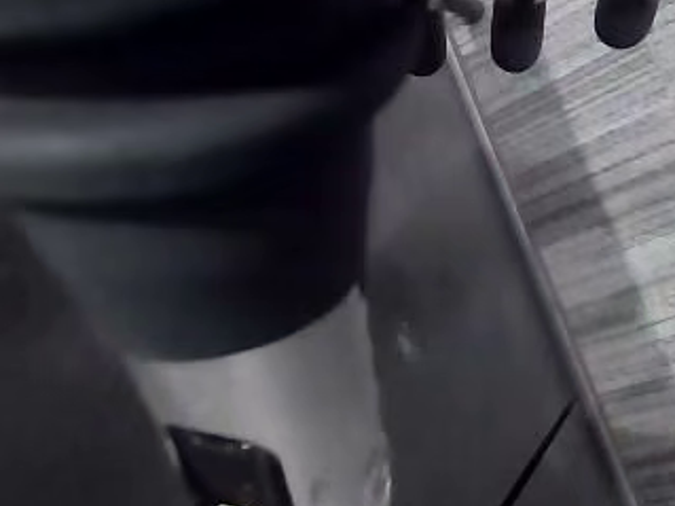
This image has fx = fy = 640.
Q: When you look at this photo, can you tell me which of the two, the surface at (5, 333) or the surface at (79, 161), is positioned farther away from the camera that took it?
A: the surface at (5, 333)
Q: How far is the surface at (595, 66) from me, looking through this camera (centimeters)? Write numbers in words.
A: fifty-six centimetres
Q: how much behind the surface at (394, 473) is the surface at (599, 293)
[centimeters] Write numbers in words.
A: thirty-eight centimetres
Q: I'd like the distance from the camera to the surface at (51, 140). [centimeters] Write numbers in words.
A: five centimetres
